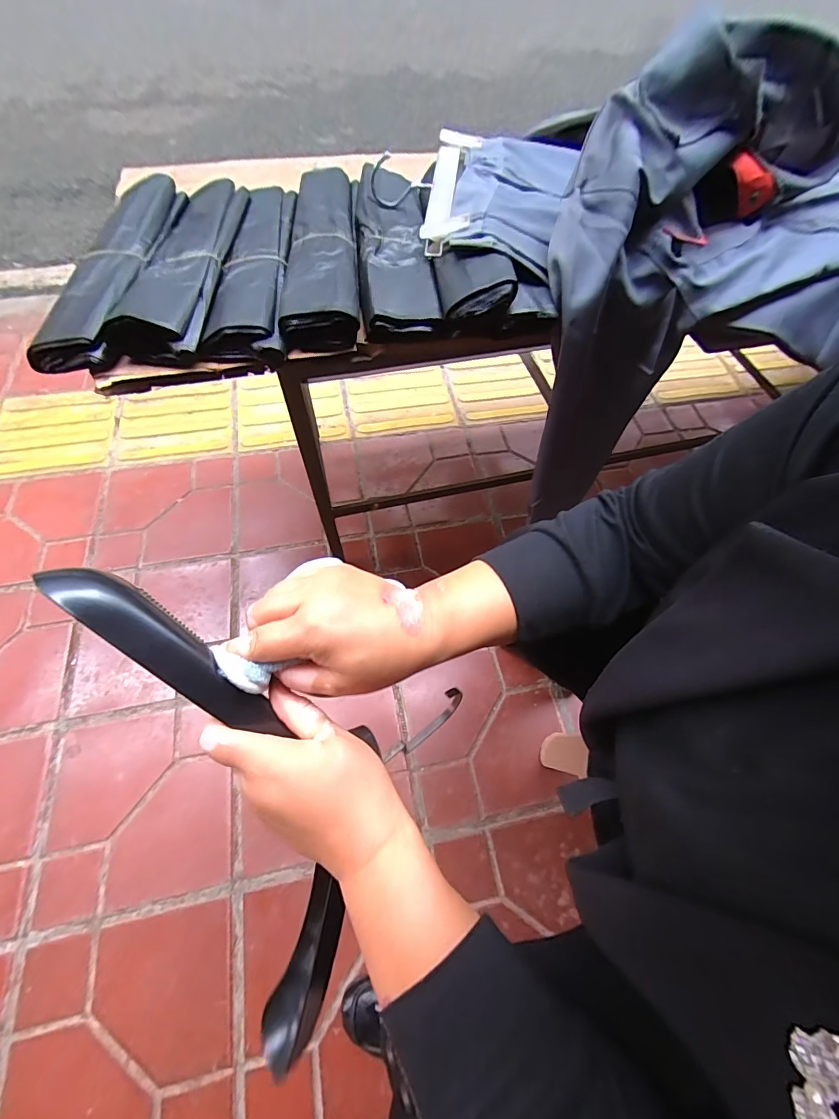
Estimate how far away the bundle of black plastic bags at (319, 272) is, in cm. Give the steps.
Opposite edges: (319, 169), (319, 352)
True size ≈ 23.3 cm
Apparent size = 352 - 169 = 183 px
Focal length ≈ 420 px
Distance = focal length · true size / apparent size = 420 · 23.3 / 183 = 53.5 cm
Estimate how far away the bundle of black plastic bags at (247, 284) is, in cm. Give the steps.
Opposite edges: (254, 189), (239, 359)
True size ≈ 21.6 cm
Apparent size = √((254 - 239)² + (359 - 189)²) = 171 px
Distance = focal length · true size / apparent size = 420 · 21.6 / 171 = 53.1 cm
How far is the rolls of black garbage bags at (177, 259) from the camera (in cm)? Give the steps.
Opposite edges: (246, 189), (134, 357)
True size ≈ 24.5 cm
Apparent size = √((246 - 134)² + (357 - 189)²) = 202 px
Distance = focal length · true size / apparent size = 420 · 24.5 / 202 = 50.9 cm
